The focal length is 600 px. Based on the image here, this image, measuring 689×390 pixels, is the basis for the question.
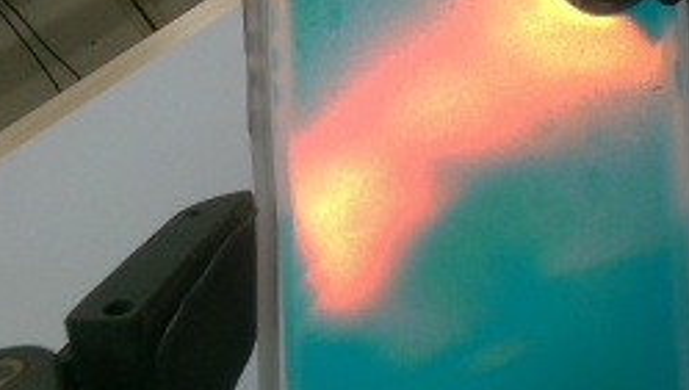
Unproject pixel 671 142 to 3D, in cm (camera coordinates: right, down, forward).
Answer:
(4.5, -0.7, 7.7)

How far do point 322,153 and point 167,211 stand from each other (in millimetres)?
210

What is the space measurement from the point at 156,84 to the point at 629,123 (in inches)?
13.21

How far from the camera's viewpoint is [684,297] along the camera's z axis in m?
0.075

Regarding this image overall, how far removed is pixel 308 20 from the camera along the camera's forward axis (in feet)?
0.289

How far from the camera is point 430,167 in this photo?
0.270 ft

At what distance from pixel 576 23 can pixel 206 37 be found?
340mm

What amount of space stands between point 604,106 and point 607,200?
1.3 cm

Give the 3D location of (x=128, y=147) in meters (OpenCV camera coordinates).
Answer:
(-0.113, -0.025, 0.335)

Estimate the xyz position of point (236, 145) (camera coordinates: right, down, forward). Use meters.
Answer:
(-0.050, -0.024, 0.297)

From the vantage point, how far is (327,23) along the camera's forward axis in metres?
0.088

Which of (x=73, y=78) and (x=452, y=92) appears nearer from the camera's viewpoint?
(x=452, y=92)

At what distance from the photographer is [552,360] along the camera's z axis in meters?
0.077

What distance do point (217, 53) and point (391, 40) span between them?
302 millimetres

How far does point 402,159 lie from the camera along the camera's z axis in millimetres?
83

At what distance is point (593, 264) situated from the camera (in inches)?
3.04

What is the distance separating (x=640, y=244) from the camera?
76 mm

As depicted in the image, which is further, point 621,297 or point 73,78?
point 73,78

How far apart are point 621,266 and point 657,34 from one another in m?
0.033

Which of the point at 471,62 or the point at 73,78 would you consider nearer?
the point at 471,62

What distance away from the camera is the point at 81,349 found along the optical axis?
0.069m
